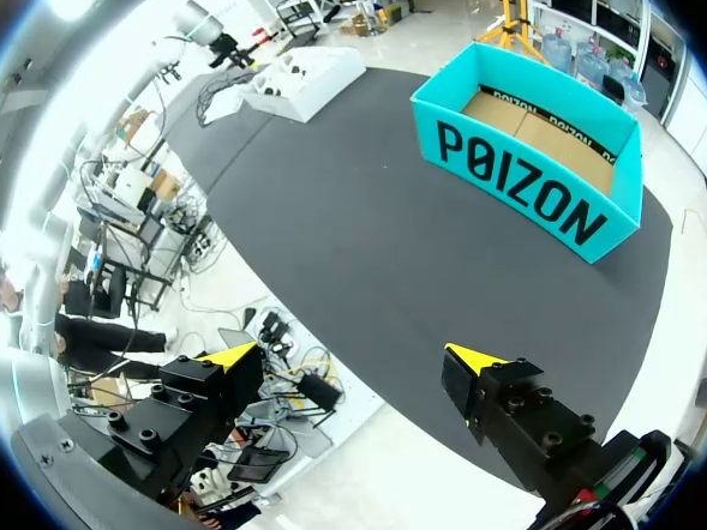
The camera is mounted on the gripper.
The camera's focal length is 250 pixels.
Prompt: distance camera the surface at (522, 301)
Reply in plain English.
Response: 34.3cm from the camera.

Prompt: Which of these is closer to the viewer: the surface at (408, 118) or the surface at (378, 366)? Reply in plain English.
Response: It's the surface at (378, 366).

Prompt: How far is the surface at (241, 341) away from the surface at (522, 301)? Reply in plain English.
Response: About 122.4cm, straight-line.

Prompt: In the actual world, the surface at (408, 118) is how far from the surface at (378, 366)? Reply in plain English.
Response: Straight line: 54.5cm.

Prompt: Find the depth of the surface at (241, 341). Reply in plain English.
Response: Roughly 116.9cm from the viewpoint.

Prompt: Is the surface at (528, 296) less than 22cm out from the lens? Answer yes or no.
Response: no

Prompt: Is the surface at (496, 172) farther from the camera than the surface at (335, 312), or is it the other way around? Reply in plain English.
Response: The surface at (335, 312), it's more distant.

